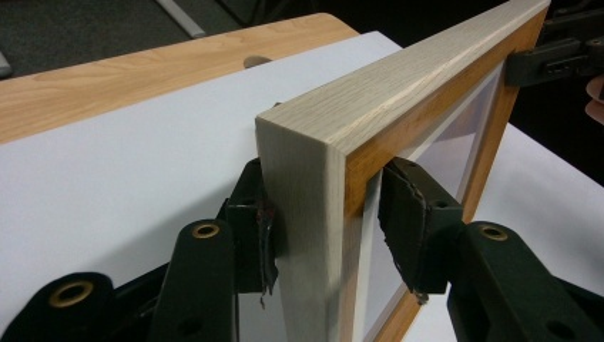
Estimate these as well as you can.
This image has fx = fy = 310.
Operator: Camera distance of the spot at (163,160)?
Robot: 10.4 in
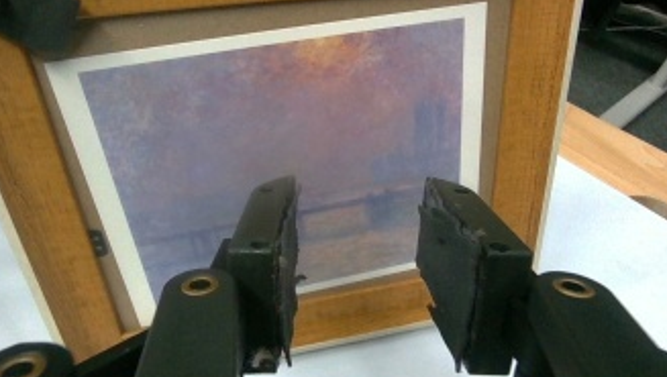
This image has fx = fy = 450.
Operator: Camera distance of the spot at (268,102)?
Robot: 6.9 in
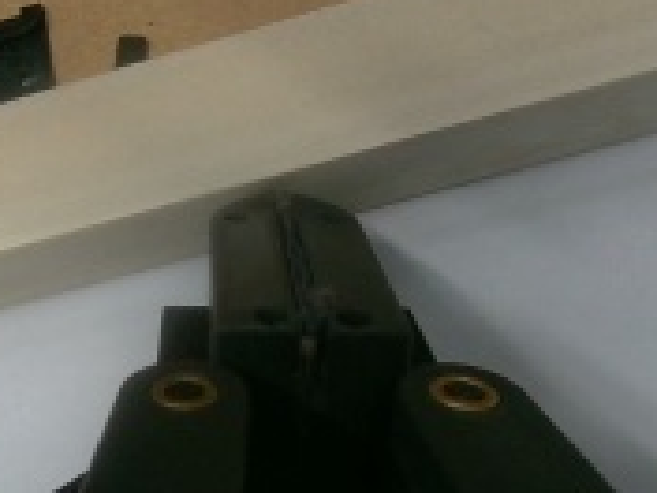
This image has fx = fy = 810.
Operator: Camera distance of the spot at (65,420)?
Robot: 5.4 in
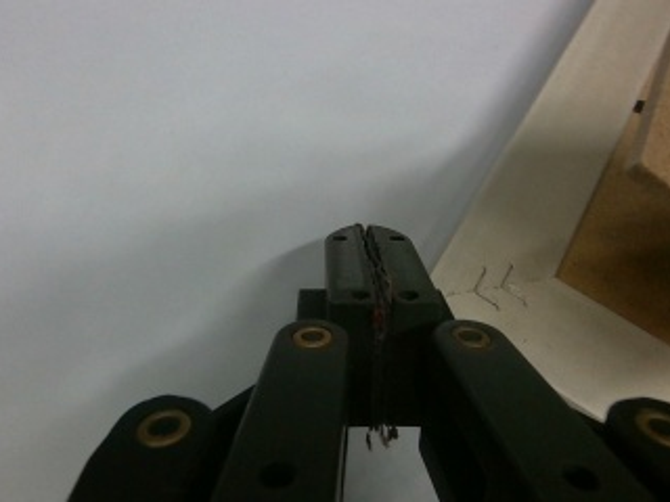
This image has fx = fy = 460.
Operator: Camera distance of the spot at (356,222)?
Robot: 4.8 in
